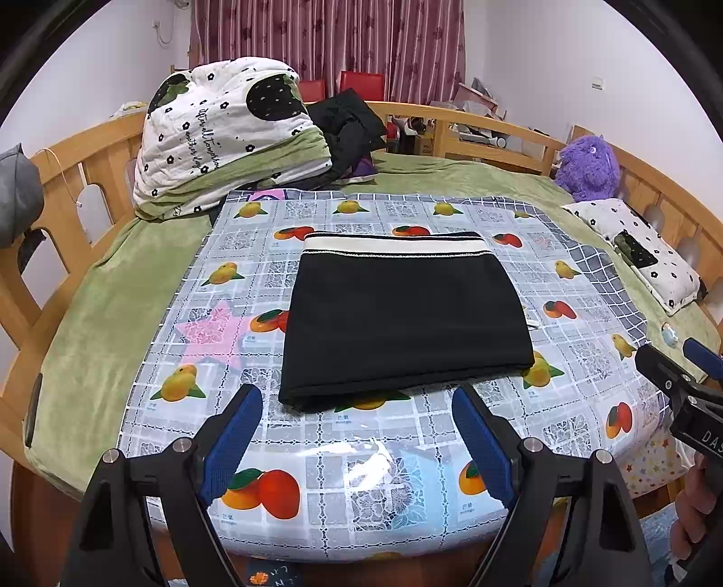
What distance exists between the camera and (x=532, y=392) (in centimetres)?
30.6

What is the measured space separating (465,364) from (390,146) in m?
1.81

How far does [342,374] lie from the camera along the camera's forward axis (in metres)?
0.29

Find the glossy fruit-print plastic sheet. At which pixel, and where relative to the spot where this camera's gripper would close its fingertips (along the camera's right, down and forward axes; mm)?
[362,479], offset (5, 129, 111)

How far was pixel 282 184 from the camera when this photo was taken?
0.68 metres

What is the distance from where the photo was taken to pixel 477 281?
385 millimetres

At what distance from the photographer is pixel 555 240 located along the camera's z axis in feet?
1.90

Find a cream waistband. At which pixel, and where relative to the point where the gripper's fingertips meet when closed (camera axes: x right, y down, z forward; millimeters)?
(395, 245), offset (62, -144, 302)

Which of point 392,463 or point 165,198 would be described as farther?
point 165,198

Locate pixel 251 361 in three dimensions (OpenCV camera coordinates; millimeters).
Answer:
(-136, 61, 340)

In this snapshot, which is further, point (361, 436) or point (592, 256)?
point (592, 256)

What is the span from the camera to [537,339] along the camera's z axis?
1.233 feet

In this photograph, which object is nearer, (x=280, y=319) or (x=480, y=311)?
(x=480, y=311)

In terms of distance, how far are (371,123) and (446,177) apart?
33.5 cm

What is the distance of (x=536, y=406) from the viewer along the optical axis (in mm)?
291

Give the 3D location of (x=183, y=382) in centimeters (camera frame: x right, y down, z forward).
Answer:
(-22.8, 9.0, 30.6)

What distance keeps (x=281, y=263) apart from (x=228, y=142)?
0.44m

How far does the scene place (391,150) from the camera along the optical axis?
5.493 feet

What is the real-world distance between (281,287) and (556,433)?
46.3 cm
